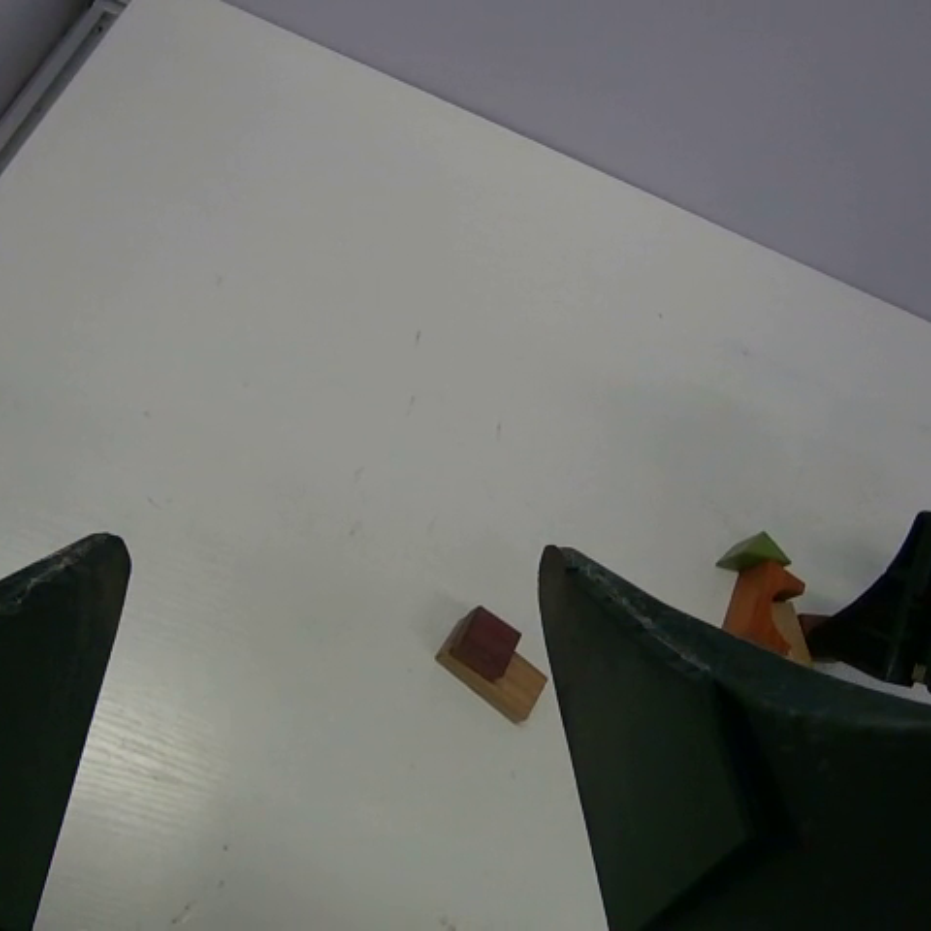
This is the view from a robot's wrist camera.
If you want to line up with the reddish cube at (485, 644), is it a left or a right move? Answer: right
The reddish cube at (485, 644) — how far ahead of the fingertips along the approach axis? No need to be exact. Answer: 11 cm
